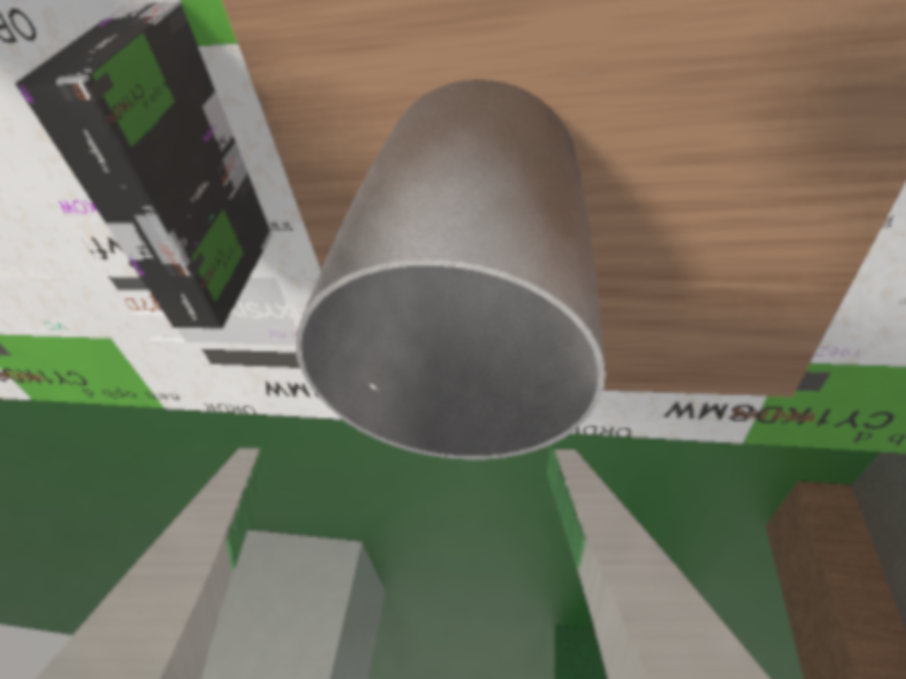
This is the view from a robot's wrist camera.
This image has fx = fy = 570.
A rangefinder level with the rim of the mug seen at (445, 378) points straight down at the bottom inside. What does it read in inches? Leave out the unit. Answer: 4.2
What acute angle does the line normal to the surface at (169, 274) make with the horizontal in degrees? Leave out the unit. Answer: 90
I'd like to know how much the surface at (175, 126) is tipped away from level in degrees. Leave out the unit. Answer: 90
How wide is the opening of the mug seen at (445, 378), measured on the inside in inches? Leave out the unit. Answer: 3.6
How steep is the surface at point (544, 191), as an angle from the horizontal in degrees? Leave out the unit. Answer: 88
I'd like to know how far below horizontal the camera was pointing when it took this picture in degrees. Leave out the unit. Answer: 42
